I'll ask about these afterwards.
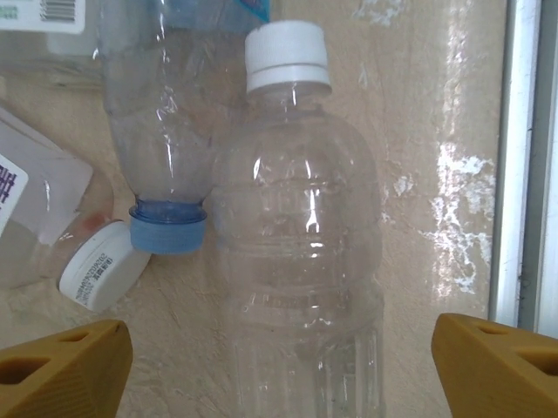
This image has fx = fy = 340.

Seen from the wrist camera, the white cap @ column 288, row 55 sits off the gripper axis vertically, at 68 mm up.
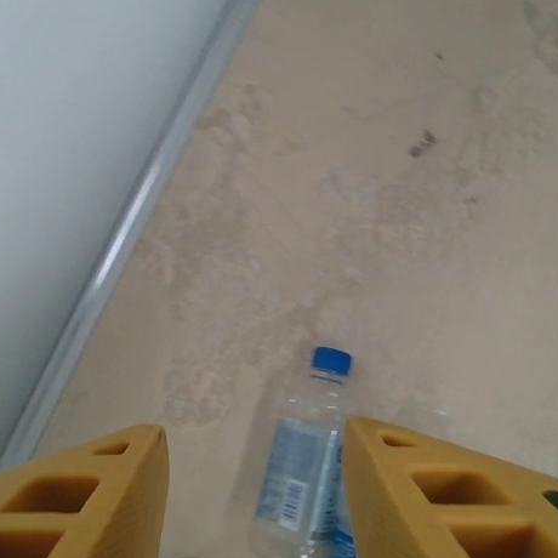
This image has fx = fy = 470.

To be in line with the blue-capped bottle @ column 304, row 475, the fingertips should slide 39 mm to the right.
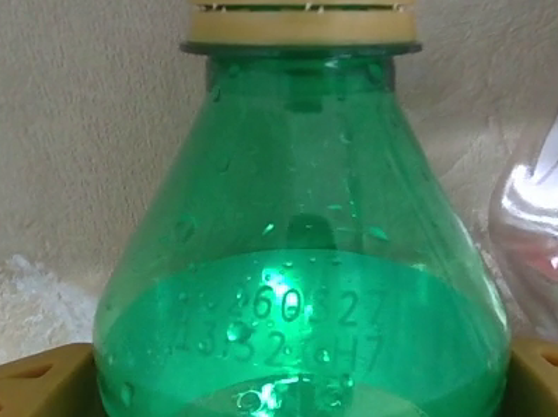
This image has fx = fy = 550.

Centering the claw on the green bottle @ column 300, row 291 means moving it 1 mm to the right and 35 mm up.
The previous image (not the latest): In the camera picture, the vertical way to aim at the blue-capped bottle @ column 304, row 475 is down.
